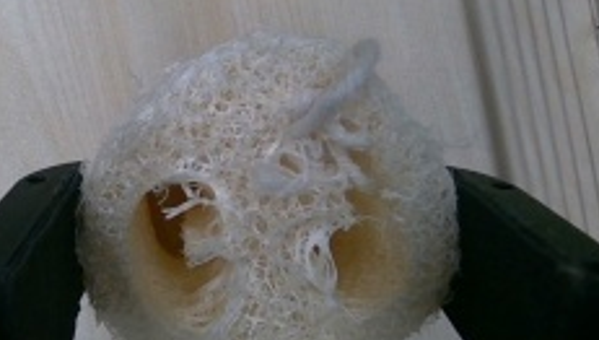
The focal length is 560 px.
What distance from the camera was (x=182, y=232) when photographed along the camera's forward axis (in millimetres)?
83

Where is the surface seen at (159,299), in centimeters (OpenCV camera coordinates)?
(-2.1, 2.0, 8.3)

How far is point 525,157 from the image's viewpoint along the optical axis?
18.0 cm

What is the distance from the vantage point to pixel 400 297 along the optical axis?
0.089 m

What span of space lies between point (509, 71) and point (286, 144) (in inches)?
4.65

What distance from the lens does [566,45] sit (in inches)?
7.11

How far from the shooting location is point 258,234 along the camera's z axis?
0.267ft

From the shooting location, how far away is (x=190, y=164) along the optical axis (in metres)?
0.079

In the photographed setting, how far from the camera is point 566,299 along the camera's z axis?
73mm

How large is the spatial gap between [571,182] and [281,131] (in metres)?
0.131

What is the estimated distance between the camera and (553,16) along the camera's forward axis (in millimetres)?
180

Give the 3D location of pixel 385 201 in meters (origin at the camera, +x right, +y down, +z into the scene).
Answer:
(0.012, 0.005, 0.087)

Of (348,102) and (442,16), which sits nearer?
(348,102)

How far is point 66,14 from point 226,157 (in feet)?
0.342

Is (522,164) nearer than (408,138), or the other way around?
(408,138)

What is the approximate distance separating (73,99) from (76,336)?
0.230 ft

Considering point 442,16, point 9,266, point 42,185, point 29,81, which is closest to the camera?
point 9,266

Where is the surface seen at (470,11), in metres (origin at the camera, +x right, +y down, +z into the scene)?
(0.049, -0.047, 0.175)

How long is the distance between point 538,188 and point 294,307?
121mm

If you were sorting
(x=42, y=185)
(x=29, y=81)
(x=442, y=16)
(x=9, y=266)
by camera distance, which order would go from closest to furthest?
(x=9, y=266), (x=42, y=185), (x=29, y=81), (x=442, y=16)

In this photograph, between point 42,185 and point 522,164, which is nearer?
point 42,185

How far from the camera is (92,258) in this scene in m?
0.084

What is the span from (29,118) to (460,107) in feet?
0.416
